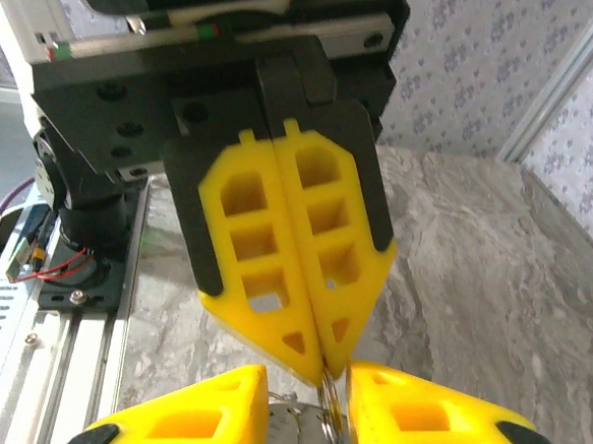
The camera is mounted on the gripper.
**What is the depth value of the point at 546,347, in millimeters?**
472 millimeters.

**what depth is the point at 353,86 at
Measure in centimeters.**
13.0 centimeters.

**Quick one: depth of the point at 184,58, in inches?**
3.8 inches.

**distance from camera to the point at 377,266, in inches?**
3.9 inches.

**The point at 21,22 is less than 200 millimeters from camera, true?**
No.

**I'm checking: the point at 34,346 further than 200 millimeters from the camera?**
Yes.

